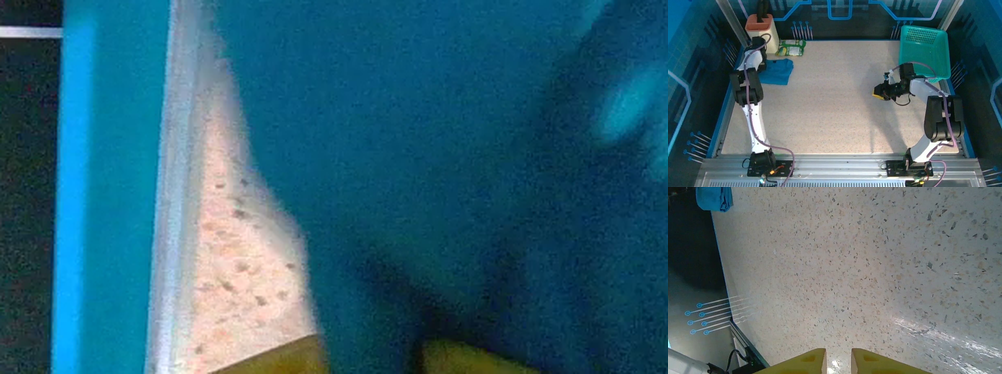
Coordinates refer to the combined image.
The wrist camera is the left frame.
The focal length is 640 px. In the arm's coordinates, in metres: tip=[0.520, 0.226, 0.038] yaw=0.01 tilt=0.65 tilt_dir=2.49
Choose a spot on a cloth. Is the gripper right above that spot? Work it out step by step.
Cloth: pixel (549, 108)
Where the gripper would land: (378, 371)
Offset right in the picture ~ 0.023 m
Offset up in the picture ~ 0.039 m
Picture right, in the arm's axes = (cos(yaw), sin(yaw)) = (cos(0.01), sin(0.01)) = (1.000, 0.010)
Picture up, in the arm's axes = (-sin(yaw), cos(yaw)) = (-0.010, 1.000)
Move = offset right * picture right + offset up * picture up = 0.023 * (1.000, 0.010) + 0.039 * (-0.010, 1.000) = (0.023, 0.039) m
Target = tip + move = (0.520, 0.226) + (0.023, 0.039) = (0.543, 0.265) m
Distance to move = sqrt(0.023**2 + 0.039**2) = 0.045 m
Lined up (within 0.02 m)? 0.045 >= 0.02, so no
